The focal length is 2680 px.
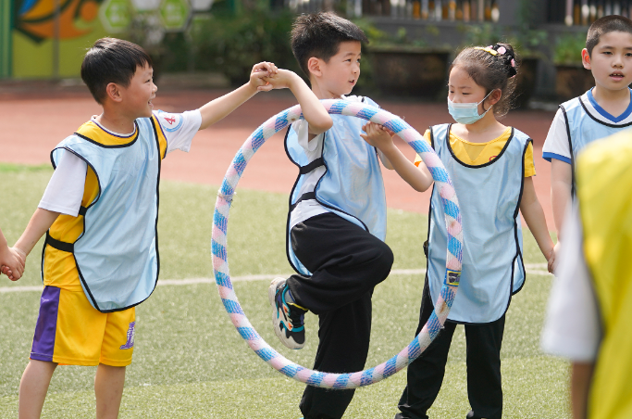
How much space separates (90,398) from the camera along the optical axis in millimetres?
11569

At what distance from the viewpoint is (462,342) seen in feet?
45.8

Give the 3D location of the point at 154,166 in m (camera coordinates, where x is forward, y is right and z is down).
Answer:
(9.86, -0.60, -0.16)

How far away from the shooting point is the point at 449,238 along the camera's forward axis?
381 inches

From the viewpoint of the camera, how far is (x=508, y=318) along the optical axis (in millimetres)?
14512

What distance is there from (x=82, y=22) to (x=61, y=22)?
45 cm

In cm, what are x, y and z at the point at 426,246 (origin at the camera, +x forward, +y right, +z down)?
(1043, 43, 14)

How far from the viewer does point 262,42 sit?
4264cm

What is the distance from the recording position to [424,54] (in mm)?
38687

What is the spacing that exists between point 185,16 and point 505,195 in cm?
3631

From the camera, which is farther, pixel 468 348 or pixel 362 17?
pixel 362 17

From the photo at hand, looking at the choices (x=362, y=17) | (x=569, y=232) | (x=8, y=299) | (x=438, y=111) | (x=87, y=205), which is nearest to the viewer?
(x=569, y=232)

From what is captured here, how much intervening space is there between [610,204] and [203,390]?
769 cm

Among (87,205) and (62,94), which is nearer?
(87,205)

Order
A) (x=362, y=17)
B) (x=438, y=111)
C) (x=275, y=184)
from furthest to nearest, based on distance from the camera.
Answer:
(x=362, y=17)
(x=438, y=111)
(x=275, y=184)

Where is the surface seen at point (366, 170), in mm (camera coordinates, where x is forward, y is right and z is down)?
(10134, 193, -149)

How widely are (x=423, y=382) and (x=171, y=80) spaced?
34638 mm

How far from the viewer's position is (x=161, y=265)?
17418 mm

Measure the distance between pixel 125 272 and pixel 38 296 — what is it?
6.00m

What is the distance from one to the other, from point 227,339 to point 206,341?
138 mm

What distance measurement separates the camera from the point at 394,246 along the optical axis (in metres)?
18.8

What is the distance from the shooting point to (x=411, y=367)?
33.5 feet

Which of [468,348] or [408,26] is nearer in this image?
[468,348]
